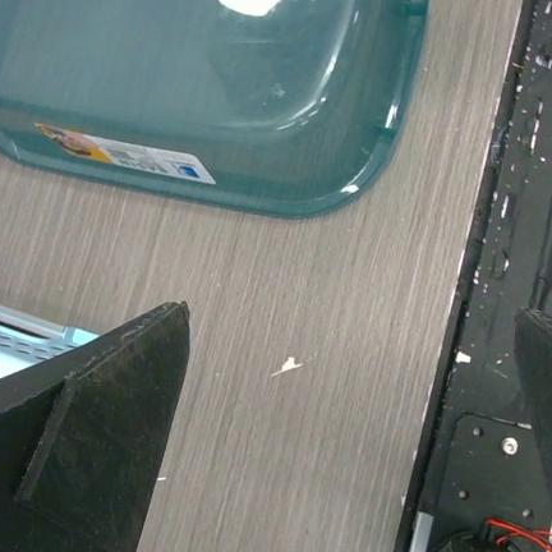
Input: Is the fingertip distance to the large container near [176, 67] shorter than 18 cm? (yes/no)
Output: No.
